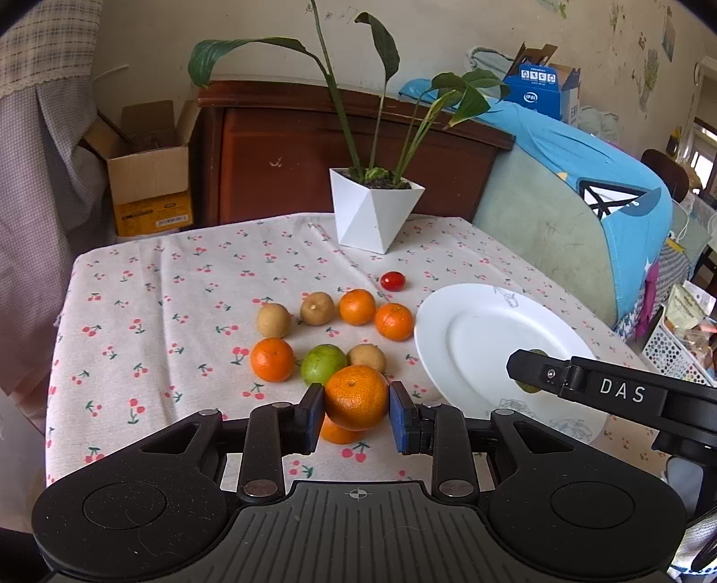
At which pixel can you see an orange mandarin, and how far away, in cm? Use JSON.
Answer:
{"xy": [356, 397], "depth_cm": 13.5}

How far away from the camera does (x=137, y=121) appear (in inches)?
19.95

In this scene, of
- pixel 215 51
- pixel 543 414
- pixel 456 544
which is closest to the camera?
pixel 456 544

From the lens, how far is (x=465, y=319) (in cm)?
31.2

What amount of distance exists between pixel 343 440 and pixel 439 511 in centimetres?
14.3

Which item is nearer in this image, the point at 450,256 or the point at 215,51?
the point at 215,51

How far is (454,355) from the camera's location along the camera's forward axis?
0.271 metres

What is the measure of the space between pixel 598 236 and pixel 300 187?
16.97 inches

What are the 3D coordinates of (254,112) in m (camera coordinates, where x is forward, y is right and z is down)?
(0.300, -0.113, -0.211)

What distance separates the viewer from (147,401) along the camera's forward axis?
17.6cm

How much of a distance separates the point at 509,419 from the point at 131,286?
1.005ft

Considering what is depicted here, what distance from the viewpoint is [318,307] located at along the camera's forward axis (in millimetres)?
263

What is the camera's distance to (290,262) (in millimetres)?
344

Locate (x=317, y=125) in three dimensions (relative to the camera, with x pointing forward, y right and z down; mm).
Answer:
(345, -49, -213)

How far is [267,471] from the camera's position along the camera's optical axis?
2.61 inches

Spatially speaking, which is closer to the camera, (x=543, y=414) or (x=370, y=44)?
(x=543, y=414)

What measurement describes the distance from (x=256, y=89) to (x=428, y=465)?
0.363m

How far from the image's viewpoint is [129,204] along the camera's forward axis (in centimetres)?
39.7
